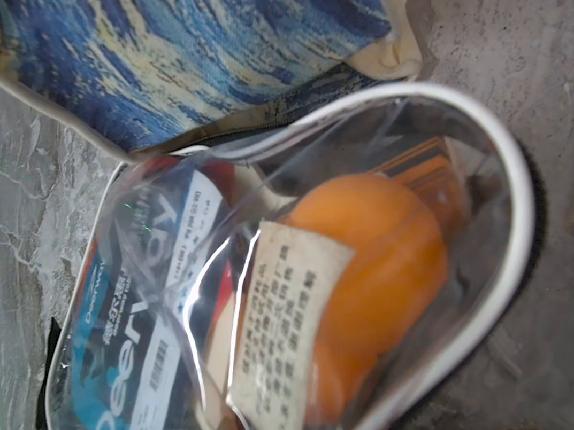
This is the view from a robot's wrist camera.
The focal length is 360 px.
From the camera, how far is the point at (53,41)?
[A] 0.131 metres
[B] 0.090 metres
A
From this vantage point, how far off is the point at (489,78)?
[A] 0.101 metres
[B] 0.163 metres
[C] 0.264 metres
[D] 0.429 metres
B
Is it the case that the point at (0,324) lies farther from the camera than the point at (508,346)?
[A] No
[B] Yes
B
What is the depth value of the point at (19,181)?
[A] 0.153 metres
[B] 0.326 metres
B
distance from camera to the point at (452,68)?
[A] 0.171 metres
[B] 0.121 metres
A
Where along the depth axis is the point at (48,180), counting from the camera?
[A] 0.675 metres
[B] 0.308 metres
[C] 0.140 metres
B
